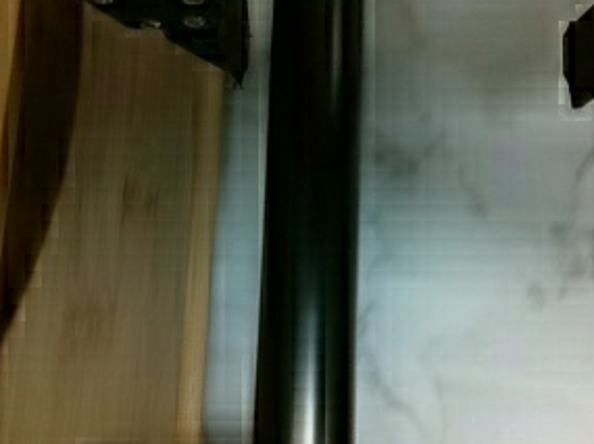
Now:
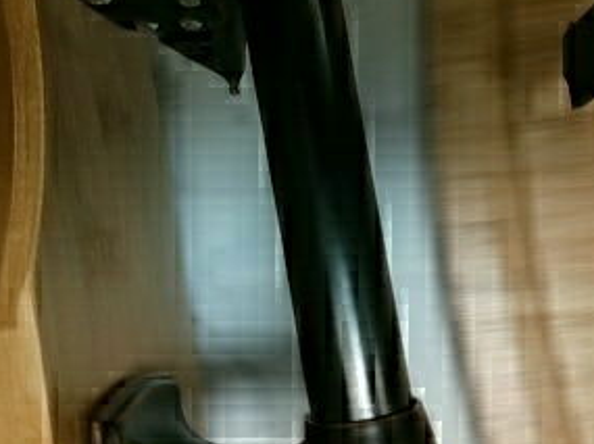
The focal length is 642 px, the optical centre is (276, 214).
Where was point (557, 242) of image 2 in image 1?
out of view
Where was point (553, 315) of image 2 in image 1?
out of view
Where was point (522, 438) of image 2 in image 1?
out of view
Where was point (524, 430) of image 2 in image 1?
out of view
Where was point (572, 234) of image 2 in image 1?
out of view
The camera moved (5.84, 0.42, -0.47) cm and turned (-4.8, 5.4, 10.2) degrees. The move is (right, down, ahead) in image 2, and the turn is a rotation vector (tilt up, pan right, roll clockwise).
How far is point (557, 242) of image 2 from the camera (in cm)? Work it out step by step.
Match in image 1: out of view, so can't triangulate
Depth by eye: about 19.8 cm
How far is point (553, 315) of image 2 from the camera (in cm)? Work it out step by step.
Match in image 1: out of view, so can't triangulate
Depth by eye: about 19.7 cm
